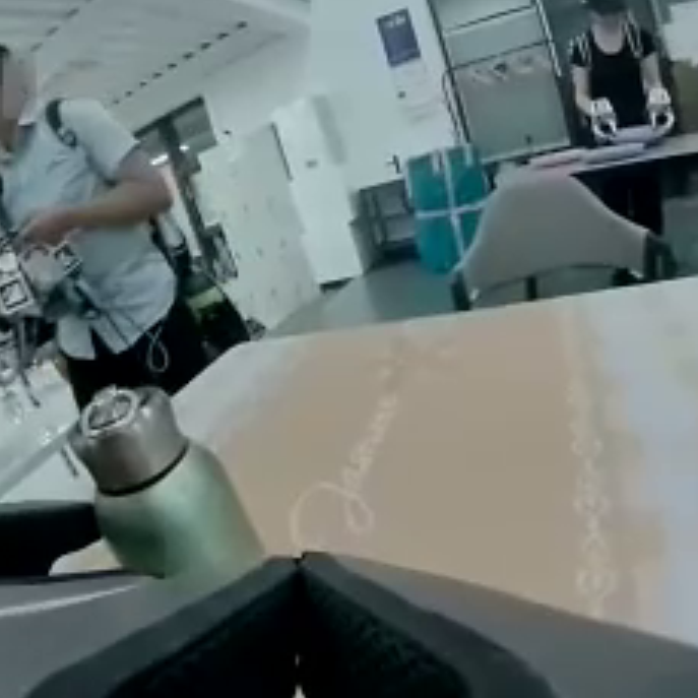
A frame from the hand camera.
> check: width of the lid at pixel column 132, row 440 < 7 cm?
Yes
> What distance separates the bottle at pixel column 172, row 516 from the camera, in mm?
Roughly 205 mm from the viewpoint.
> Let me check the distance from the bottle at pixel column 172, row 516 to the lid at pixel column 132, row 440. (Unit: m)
Around 0.04 m, point to point.
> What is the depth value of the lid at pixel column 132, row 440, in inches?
Maybe 8 in.
